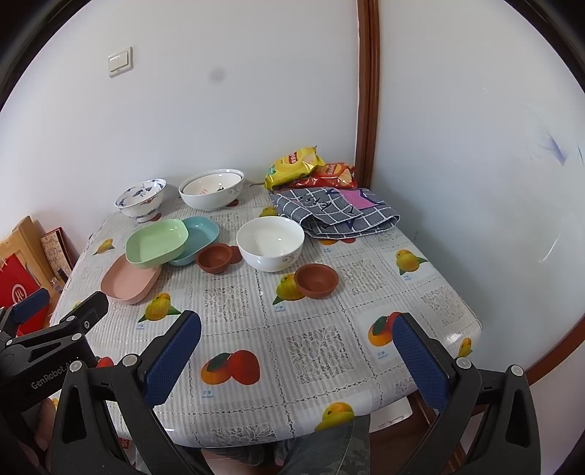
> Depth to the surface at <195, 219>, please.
Depth: 50.9 cm.
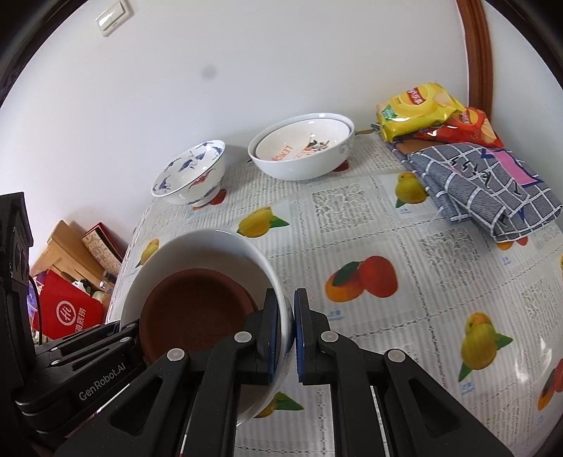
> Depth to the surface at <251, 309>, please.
Depth: 11.1 cm.
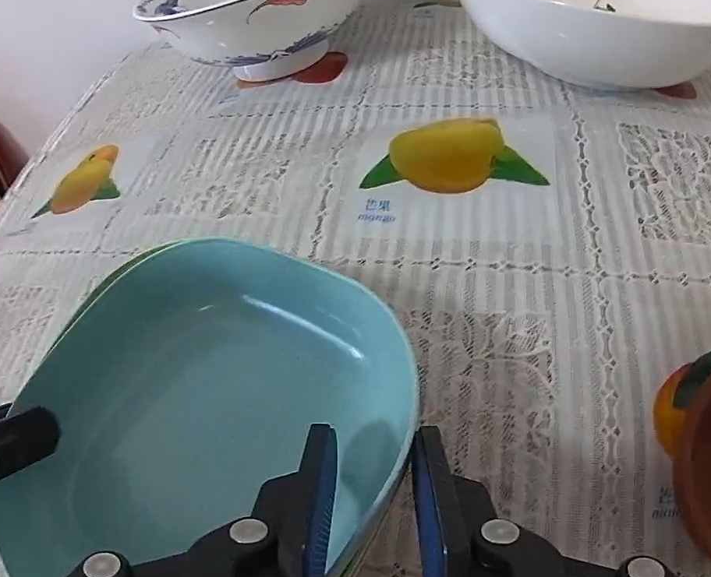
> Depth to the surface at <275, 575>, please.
Depth: 6.8 cm.
